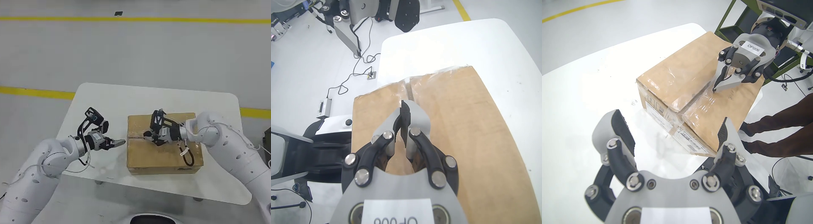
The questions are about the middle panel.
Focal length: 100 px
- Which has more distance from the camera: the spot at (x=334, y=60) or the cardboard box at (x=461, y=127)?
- The spot at (x=334, y=60).
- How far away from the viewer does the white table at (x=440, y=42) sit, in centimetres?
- ~44.0 cm.
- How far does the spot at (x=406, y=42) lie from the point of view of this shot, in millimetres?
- ~489 mm.
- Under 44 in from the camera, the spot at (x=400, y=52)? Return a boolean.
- True
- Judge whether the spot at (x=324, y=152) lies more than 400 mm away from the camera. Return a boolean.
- True
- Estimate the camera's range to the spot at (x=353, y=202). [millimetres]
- ~48 mm.
